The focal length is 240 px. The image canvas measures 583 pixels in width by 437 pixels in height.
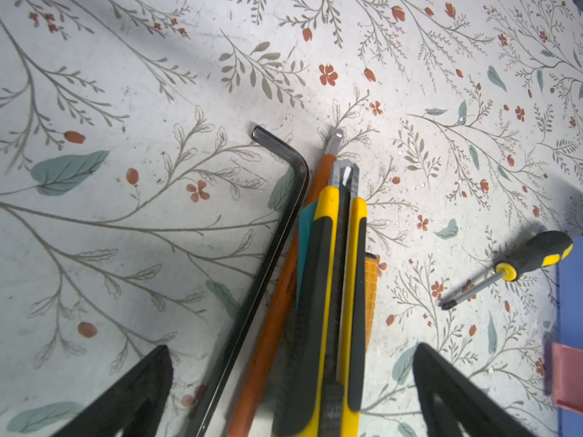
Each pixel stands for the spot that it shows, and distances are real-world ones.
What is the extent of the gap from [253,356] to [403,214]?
0.142 m

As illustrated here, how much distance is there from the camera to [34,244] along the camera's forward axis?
0.113m

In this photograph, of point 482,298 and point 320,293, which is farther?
point 482,298

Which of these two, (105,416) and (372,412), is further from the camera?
(372,412)

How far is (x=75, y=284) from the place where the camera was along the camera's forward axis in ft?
0.381

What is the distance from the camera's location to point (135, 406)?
7.4 cm

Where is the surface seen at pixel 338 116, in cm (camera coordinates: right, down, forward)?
(3.5, -7.0, 18.2)

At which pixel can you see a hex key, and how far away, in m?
[280,239], 0.151 m

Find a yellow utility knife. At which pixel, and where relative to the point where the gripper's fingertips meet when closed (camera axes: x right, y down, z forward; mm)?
[339,284], offset (25, -19, 33)

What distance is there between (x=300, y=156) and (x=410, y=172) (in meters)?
0.099

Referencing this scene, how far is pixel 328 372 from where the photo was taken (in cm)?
11.5

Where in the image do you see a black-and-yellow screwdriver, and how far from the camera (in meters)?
(524, 261), 0.209 meters

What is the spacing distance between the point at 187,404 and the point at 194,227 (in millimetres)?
85

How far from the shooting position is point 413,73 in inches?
8.52

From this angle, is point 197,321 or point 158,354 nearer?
point 158,354

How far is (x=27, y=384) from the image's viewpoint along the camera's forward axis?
4.17 inches

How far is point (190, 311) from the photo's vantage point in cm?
13.1

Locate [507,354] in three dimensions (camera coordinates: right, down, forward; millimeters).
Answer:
(185, 108, 210)

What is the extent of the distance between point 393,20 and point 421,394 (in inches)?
10.26

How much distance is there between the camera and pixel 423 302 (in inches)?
7.32
